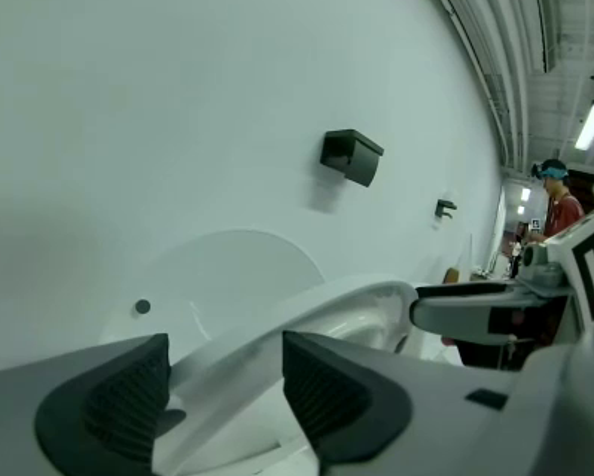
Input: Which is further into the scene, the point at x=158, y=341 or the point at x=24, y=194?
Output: point at x=24, y=194
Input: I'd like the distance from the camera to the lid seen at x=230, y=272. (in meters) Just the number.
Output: 0.252
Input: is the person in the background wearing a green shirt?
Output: no, their shirt is red.
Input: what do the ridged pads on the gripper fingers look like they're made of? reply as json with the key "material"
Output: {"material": "rubber"}
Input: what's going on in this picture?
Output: a gripper with two dark-padded fingers is reaching toward a white toilet seat by a pale wall with black fixtures, while a person stands in the background.
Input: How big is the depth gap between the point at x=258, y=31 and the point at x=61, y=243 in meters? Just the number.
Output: 0.150
